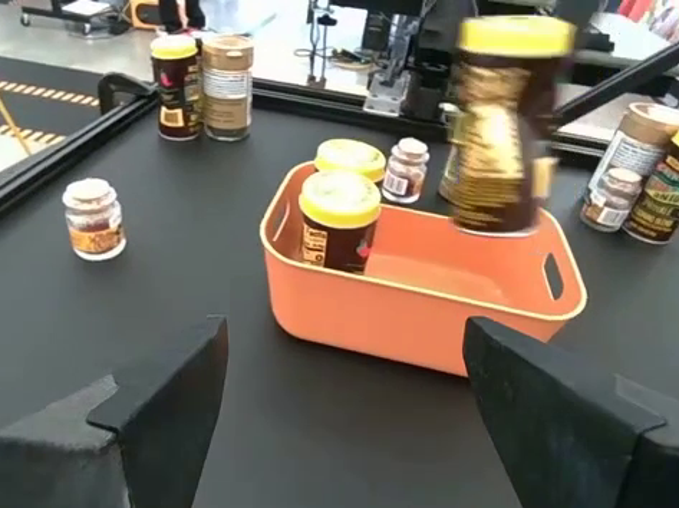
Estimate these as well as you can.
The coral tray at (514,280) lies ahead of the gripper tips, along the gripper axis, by 0.248 metres.
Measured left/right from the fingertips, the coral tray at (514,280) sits 0.159 metres to the right.
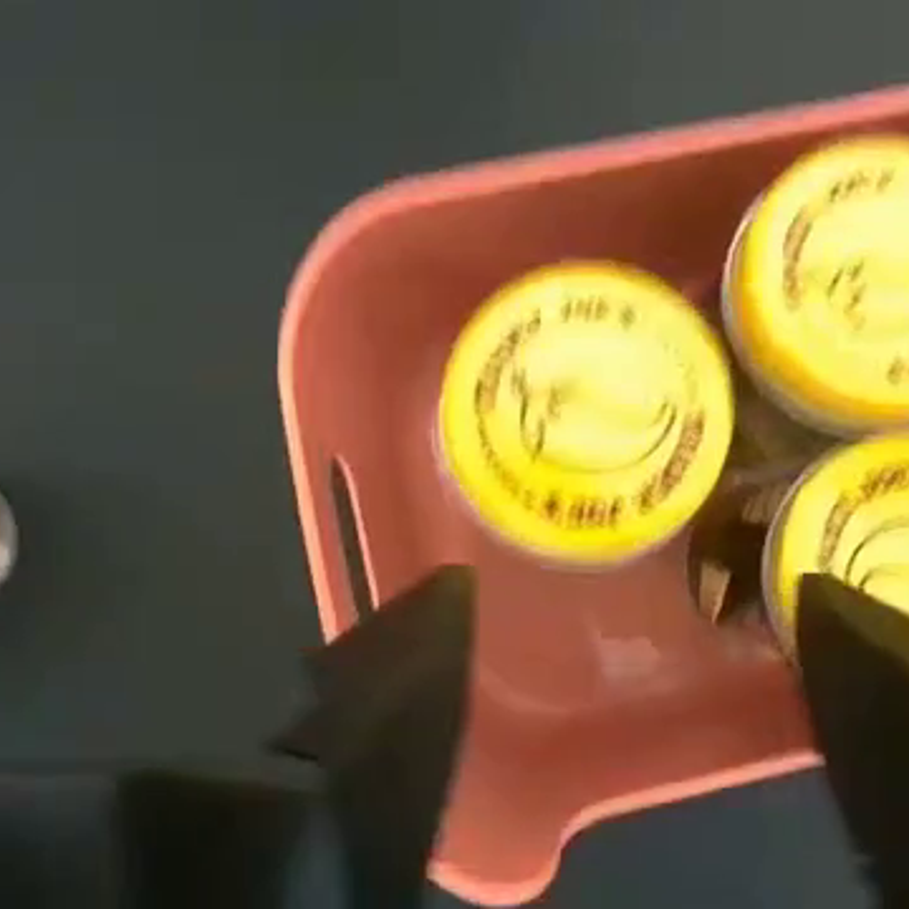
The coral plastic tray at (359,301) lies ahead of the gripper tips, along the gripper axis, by 0.084 metres.
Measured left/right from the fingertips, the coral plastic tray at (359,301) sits 0.055 metres to the left.
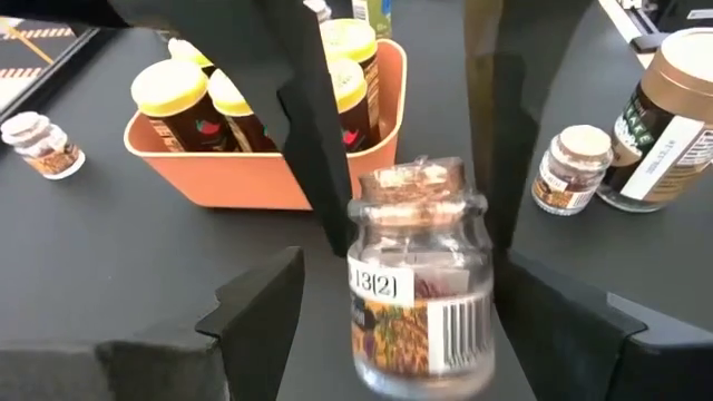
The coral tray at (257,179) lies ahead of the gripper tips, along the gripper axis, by 0.152 metres.
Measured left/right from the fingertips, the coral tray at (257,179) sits 0.083 metres to the left.
